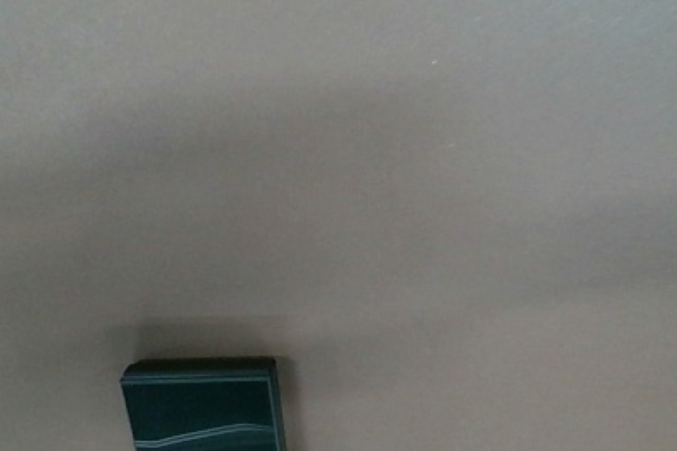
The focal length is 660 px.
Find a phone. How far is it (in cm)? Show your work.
Location: (208, 441)
Opposite edges: (136, 447), (285, 432)
Apparent span = sqrt((285 - 136)**2 + (447 - 432)**2) = 150 px
Actual span ~ 7.1 cm
Distance from the camera = focal length * actual span / apparent span = 660 * 7.1 / 150 = 31.2 cm
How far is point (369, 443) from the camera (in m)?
0.315
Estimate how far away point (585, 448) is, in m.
0.303
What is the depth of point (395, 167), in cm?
26.6
